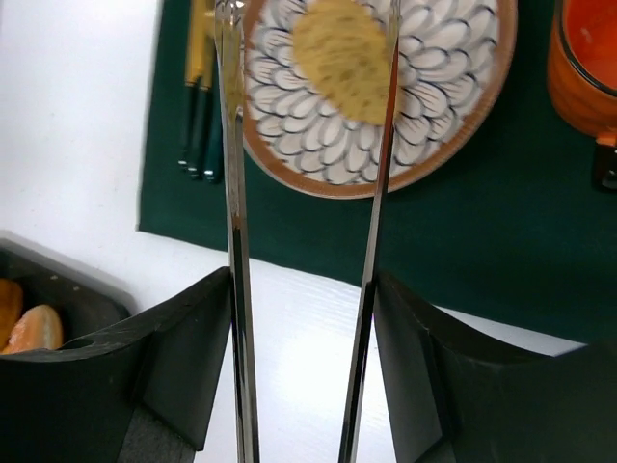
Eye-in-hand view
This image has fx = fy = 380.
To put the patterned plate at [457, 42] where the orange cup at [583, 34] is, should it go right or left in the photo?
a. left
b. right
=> b
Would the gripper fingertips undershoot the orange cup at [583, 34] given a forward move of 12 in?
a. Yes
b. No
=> b
